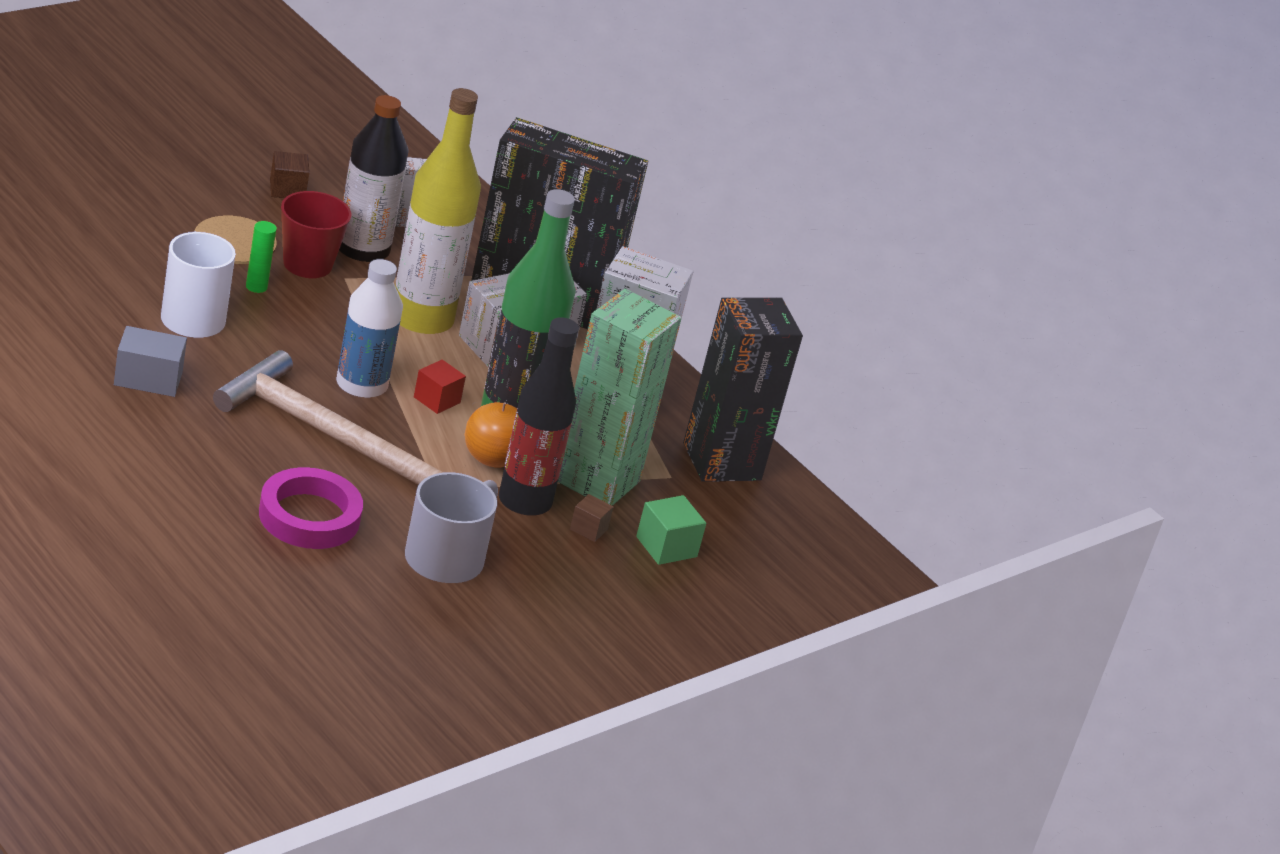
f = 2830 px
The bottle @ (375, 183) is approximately 6 cm in width.
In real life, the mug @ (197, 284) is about 12 cm long.
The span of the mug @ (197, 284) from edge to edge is 7 cm.
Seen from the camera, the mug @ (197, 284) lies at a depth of 317 cm.
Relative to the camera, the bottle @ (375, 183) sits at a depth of 334 cm.
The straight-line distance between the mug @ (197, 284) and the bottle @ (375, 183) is 28 cm.
